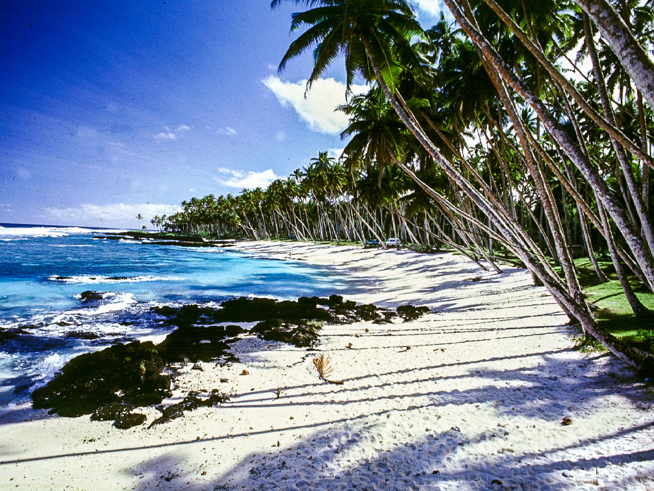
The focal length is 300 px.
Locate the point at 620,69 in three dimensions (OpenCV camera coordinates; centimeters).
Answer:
(1195, -712, 1181)

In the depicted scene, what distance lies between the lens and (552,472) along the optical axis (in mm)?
3446

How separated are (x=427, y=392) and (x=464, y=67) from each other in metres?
15.1

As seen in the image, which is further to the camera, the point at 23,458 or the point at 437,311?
the point at 437,311

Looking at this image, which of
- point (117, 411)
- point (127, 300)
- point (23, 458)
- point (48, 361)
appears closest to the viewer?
point (23, 458)

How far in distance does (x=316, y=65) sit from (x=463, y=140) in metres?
8.66

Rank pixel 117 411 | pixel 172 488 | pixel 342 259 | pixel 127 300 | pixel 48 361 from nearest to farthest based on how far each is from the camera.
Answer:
pixel 172 488, pixel 117 411, pixel 48 361, pixel 127 300, pixel 342 259

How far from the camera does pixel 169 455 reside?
4.33 metres

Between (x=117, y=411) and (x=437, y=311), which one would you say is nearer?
(x=117, y=411)

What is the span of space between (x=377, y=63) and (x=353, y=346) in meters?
8.76

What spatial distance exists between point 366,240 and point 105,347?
5277 centimetres

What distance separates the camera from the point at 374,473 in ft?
12.0

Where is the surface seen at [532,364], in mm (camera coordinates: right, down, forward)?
(4423, 2543, 6277)

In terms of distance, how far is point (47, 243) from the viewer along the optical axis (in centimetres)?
5479

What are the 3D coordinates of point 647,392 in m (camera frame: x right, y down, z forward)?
(5.21, 2.39, 4.71)

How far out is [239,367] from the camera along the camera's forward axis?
24.4ft

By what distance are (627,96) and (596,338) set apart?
13.4 m

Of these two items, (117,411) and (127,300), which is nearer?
(117,411)

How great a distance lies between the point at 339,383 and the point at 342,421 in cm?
138

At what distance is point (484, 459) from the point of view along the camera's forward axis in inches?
147

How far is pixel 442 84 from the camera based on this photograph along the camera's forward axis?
15.4 m

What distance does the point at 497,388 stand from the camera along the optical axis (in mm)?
5442

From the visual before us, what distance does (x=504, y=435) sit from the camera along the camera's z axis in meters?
4.13
